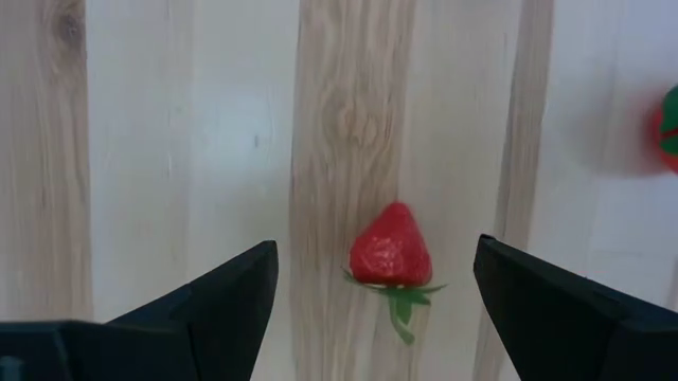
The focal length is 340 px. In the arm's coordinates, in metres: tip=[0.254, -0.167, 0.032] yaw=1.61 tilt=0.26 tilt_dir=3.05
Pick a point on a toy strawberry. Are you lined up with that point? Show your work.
Toy strawberry: at (389, 262)
Going straight down, the gripper lands at: (369, 243)
Gap right in the picture ≈ 0.006 m
Gap up in the picture ≈ -0.006 m
Picture right, in the arm's axes = (cos(yaw), sin(yaw)) = (cos(1.61), sin(1.61)) = (-0.039, 0.999)
Picture up, in the arm's axes = (-sin(yaw), cos(yaw)) = (-0.999, -0.039)
Move = gap right * picture right + gap up * picture up = 0.006 * (-0.039, 0.999) + (-0.006) * (-0.999, -0.039) = (0.006, 0.006) m
New position = tip + move = (0.254, -0.167) + (0.006, 0.006) = (0.260, -0.161) m
Length of the move = sqrt(0.006^2 + 0.006^2) = 0.008 m
Lined up (within 0.02 m)? 0.008 < 0.02, so yes
